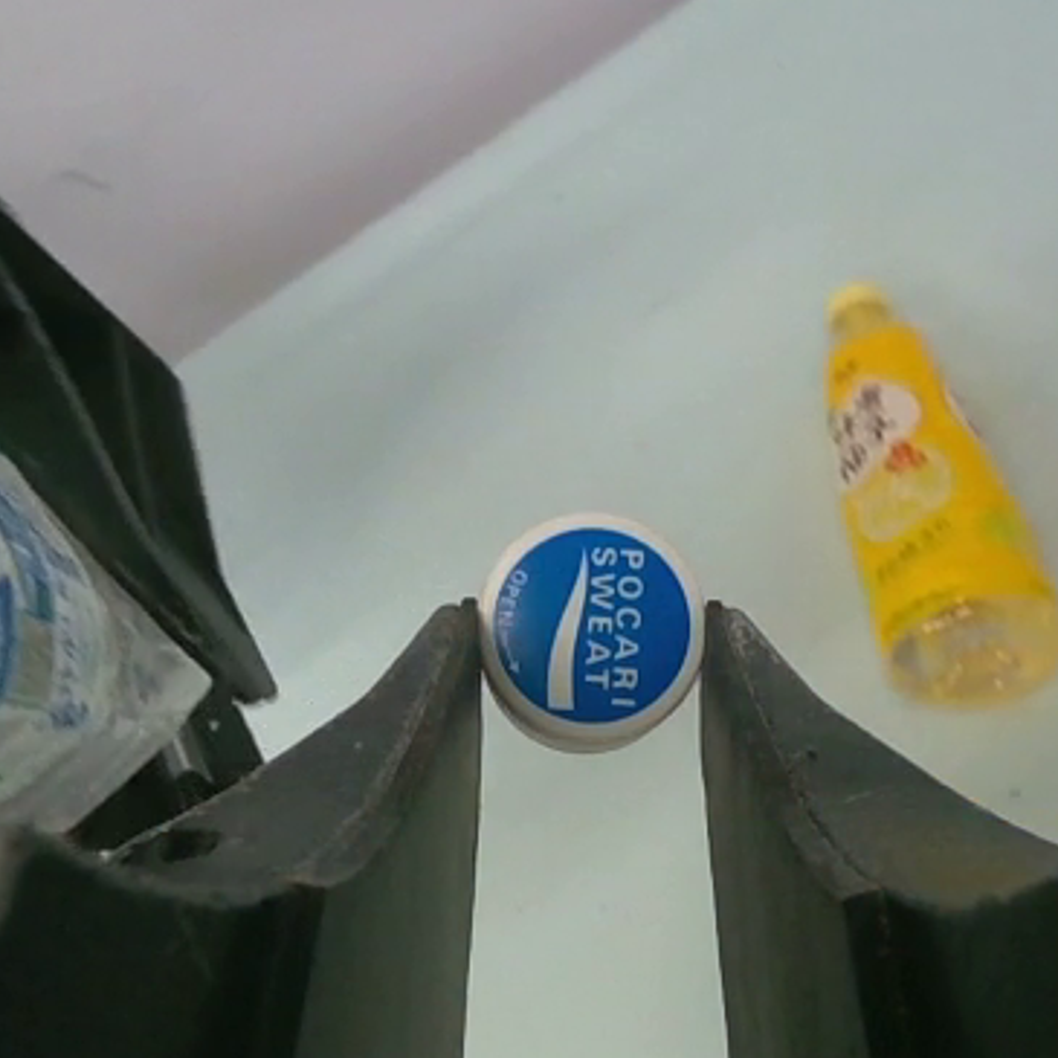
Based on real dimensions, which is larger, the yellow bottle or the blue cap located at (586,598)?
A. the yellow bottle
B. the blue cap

A.

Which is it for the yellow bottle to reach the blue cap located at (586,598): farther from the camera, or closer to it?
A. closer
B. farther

A.

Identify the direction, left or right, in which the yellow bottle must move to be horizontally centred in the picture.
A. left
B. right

A.

